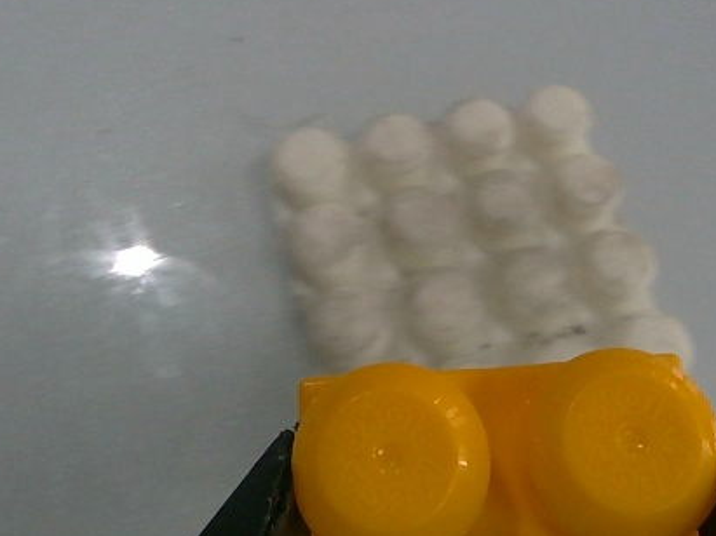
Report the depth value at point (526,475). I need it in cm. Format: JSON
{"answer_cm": 9.2}
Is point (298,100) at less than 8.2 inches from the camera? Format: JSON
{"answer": false}
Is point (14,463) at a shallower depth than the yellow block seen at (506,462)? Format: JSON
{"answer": false}
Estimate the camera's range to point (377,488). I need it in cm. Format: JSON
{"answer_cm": 8.4}
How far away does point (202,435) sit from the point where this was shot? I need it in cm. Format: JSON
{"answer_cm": 23.6}
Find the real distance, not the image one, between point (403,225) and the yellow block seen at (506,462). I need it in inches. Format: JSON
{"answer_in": 6.0}
